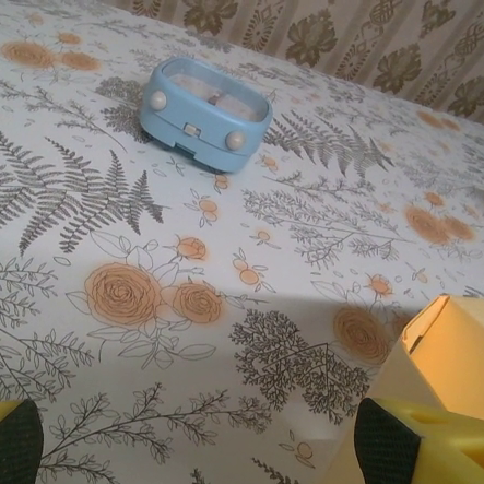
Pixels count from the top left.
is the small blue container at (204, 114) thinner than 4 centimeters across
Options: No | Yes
No
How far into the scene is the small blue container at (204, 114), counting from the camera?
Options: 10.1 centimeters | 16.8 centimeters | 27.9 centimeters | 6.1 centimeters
27.9 centimeters
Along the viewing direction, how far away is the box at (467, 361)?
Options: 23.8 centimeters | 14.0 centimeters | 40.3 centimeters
14.0 centimeters
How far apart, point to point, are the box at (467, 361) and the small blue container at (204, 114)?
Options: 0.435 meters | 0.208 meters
0.208 meters
